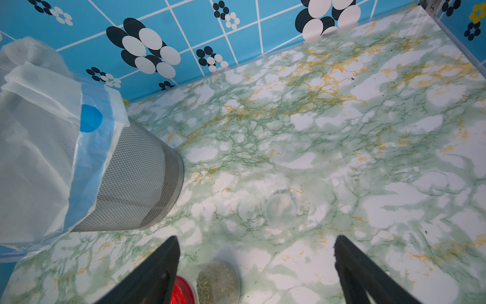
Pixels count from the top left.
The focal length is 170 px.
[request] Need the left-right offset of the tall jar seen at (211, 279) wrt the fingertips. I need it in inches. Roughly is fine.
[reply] Approximately 2 in to the left.
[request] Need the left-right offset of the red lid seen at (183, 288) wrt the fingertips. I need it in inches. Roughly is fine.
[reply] Approximately 3 in to the left.
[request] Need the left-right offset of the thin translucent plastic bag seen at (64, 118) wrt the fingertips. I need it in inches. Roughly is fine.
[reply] Approximately 7 in to the left.
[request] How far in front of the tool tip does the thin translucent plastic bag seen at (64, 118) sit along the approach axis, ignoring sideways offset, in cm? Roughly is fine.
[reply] Close to 10 cm.
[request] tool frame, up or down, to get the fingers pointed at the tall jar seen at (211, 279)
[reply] Go down.
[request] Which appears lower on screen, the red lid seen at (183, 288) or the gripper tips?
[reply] The red lid seen at (183, 288) is lower in the photo.
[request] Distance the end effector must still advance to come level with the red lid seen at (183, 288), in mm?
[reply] 34 mm or so.
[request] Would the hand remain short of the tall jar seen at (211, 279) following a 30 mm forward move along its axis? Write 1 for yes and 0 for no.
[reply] 1
